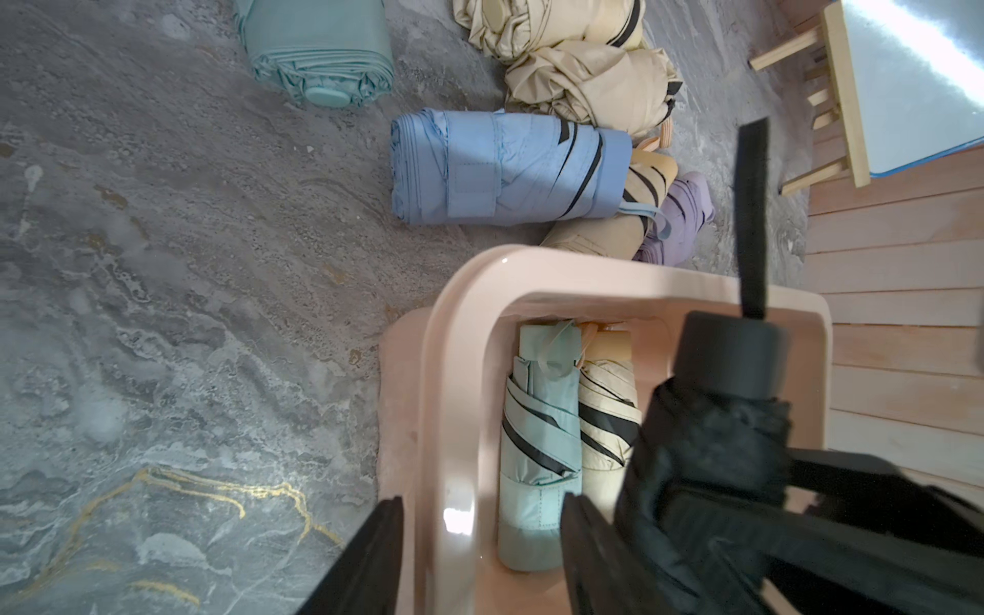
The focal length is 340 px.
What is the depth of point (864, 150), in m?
0.444
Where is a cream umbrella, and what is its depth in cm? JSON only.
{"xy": [607, 407], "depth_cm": 21.5}
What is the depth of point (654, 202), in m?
0.271
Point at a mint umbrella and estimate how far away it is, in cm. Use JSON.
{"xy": [538, 425], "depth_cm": 20.1}
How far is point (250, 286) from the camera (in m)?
0.180
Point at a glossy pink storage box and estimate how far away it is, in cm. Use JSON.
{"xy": [464, 331], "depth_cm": 8.9}
